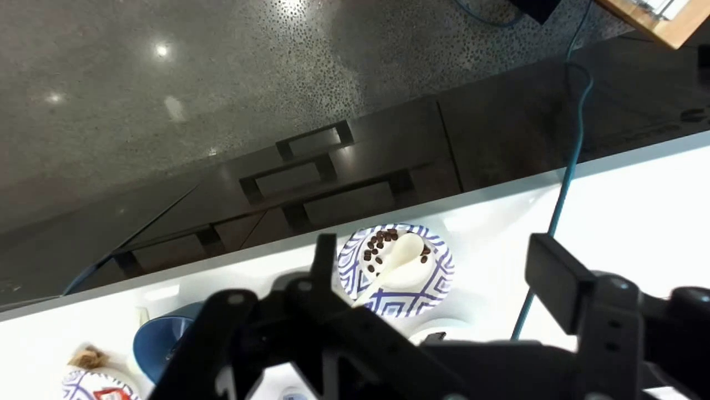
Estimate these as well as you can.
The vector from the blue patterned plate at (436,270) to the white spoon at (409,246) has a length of 5.0 centimetres.
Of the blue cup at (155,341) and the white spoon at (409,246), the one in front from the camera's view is the white spoon.
